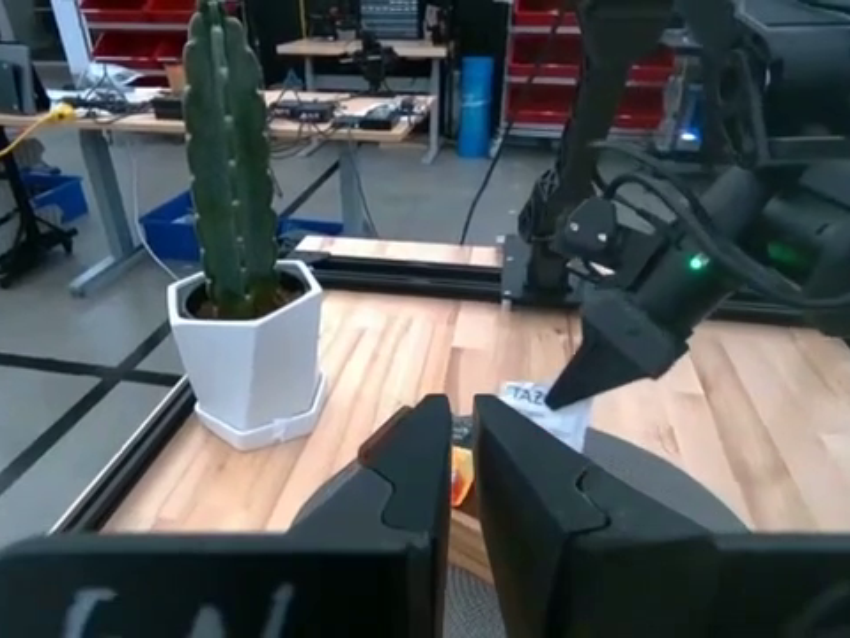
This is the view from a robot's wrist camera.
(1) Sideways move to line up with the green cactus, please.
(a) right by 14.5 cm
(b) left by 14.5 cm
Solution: (b) left by 14.5 cm
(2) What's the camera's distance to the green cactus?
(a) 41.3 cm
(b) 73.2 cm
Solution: (a) 41.3 cm
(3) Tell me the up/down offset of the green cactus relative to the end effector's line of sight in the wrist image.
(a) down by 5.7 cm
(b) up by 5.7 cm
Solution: (b) up by 5.7 cm
